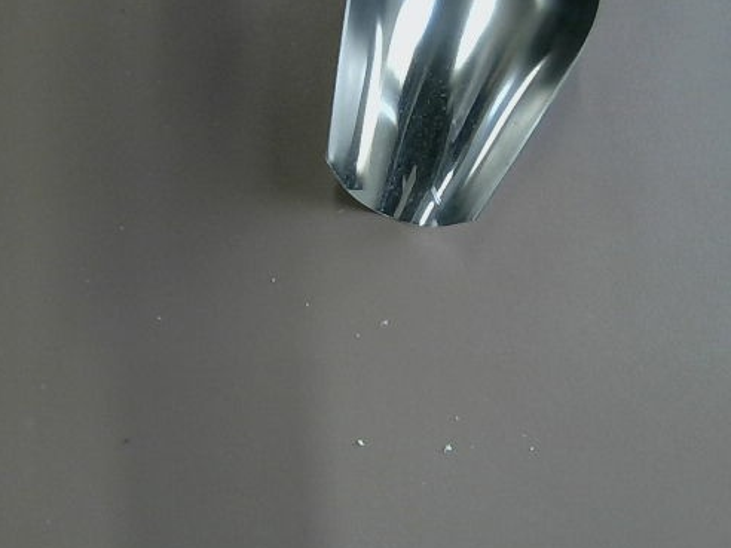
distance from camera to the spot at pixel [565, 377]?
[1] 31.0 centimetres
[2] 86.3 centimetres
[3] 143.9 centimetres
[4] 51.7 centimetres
1
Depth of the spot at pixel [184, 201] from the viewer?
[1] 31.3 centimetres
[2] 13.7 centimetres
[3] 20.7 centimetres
1
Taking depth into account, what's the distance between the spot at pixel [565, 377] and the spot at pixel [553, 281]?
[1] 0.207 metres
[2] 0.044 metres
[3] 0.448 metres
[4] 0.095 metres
2
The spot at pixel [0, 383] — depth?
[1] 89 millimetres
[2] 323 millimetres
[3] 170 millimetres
2
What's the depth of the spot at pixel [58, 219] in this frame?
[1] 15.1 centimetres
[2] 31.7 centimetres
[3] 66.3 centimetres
2
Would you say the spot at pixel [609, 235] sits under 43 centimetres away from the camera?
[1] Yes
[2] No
1
